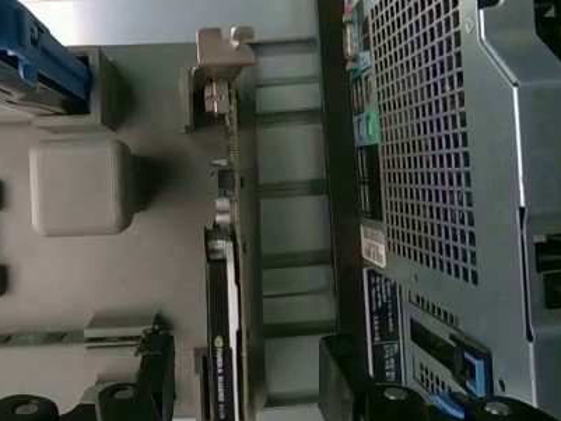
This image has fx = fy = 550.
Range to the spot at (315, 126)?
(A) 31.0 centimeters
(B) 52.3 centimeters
(A)

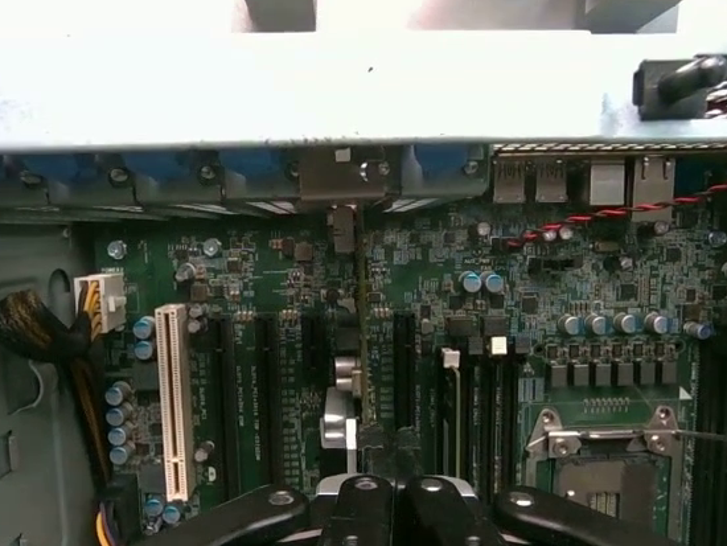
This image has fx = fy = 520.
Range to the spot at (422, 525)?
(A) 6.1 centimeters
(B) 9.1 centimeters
(B)

